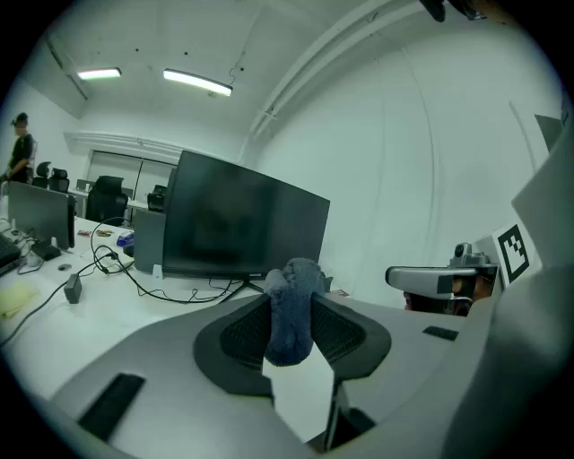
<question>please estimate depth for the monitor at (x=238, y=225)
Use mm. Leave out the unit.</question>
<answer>415</answer>
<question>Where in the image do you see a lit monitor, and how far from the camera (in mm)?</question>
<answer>Not in view.</answer>
